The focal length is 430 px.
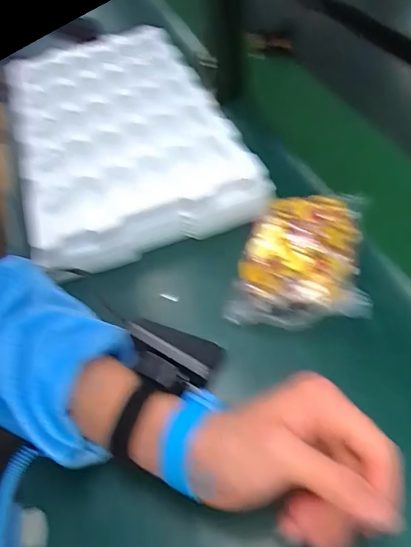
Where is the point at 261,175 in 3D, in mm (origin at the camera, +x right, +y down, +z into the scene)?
(60, -106, 467)

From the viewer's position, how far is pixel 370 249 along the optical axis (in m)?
0.42

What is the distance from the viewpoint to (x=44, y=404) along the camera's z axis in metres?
0.30

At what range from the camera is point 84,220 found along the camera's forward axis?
1.540 ft

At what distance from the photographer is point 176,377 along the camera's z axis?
29.3 centimetres

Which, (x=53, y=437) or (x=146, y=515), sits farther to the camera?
(x=146, y=515)

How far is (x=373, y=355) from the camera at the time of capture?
371 millimetres

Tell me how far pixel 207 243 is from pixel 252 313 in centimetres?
13.1

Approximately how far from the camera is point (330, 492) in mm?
223

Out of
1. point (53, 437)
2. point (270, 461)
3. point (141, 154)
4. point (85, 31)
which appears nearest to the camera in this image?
point (270, 461)

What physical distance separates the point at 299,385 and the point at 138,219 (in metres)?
0.26

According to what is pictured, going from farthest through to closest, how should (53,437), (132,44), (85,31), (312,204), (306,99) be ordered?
(306,99)
(85,31)
(132,44)
(312,204)
(53,437)

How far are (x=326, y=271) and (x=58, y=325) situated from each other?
0.754 feet

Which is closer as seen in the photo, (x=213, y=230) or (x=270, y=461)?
(x=270, y=461)

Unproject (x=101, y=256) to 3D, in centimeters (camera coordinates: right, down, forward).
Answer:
(-10.9, -1.8, 45.5)

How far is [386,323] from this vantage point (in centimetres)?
38.1

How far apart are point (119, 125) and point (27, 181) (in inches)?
5.56

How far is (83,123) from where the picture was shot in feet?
1.87

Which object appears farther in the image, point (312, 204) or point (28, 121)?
point (28, 121)

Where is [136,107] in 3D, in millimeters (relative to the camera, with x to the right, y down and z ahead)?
(-97, -233, 605)

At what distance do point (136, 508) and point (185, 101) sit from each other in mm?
493

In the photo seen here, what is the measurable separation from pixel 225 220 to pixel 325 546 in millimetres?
309

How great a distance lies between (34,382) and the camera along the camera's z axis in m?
0.30
